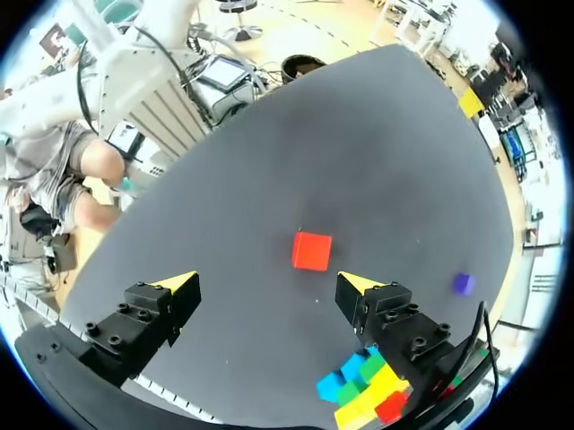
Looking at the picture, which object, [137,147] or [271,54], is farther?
[271,54]

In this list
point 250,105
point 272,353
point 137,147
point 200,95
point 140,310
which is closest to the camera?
point 140,310

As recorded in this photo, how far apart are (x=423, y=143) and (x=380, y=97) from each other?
93mm

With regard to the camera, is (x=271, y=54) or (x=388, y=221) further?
(x=271, y=54)

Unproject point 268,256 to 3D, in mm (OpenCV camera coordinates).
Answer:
(-7, 47, 183)

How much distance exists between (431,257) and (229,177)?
270mm

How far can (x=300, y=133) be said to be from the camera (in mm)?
199

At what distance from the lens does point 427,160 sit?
0.646 ft

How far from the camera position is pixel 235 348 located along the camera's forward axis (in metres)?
0.169

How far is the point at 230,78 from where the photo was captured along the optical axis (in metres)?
0.666

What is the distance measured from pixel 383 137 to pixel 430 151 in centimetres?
9.1

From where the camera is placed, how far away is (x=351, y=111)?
0.204 m

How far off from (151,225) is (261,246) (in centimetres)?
13.3

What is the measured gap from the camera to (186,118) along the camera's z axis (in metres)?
0.449

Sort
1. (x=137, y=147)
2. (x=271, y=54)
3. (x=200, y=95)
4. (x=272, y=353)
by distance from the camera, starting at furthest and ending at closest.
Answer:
(x=271, y=54), (x=200, y=95), (x=137, y=147), (x=272, y=353)

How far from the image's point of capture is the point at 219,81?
66.7 centimetres

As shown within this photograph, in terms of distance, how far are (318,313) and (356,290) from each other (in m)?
0.121

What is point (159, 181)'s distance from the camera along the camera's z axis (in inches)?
7.57

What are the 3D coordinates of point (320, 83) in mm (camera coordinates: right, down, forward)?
(60, -170, 211)

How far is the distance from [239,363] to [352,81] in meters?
0.405

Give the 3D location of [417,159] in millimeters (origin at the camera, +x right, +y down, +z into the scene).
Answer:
(190, -66, 197)

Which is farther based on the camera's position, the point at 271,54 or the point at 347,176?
the point at 271,54

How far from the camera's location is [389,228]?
0.607 ft
